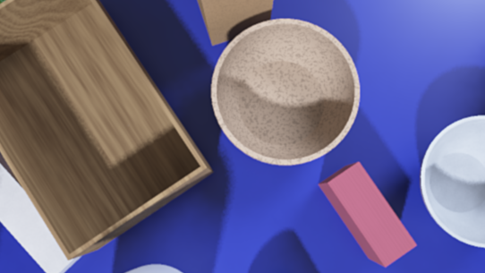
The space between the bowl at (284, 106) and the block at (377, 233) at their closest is 0.7in.
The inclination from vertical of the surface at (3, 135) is 0°.
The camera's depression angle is 83°.
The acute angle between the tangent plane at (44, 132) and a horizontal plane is 0°.
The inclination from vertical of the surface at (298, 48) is 27°.
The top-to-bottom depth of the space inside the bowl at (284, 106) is 1.9in.
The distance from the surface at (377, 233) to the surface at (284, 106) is 4.9in.
